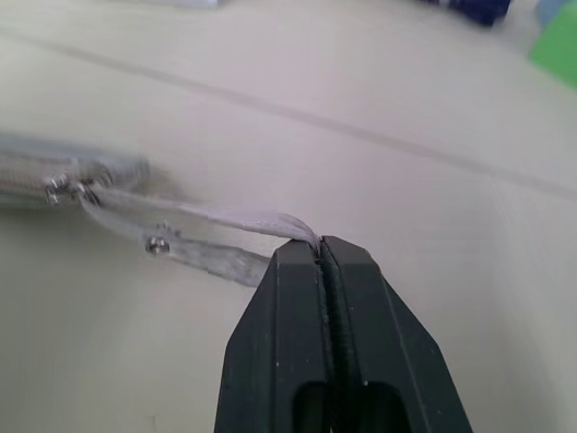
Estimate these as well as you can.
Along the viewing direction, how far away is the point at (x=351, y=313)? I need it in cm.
About 6.8 cm

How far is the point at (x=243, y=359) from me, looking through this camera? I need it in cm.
About 6.2 cm

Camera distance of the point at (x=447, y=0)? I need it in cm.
About 43.2 cm

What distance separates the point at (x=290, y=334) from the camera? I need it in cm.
About 6.3 cm

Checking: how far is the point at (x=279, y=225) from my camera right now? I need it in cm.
About 10.9 cm

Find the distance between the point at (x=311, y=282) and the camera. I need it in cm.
About 7.4 cm

